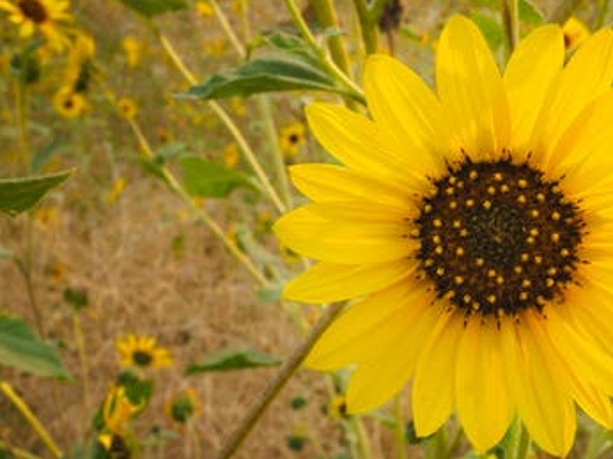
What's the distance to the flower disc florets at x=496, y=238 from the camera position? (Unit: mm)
The depth is 236 mm.
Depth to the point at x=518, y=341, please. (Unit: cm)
Depth: 23.1 cm.
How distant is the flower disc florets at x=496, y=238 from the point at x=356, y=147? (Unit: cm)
Estimated: 4.4 cm.
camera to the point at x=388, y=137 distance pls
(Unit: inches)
The point at x=388, y=137 sits about 8.1 in away.
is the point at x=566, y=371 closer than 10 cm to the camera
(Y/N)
N
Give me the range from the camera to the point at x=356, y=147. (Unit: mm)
About 208 mm from the camera.
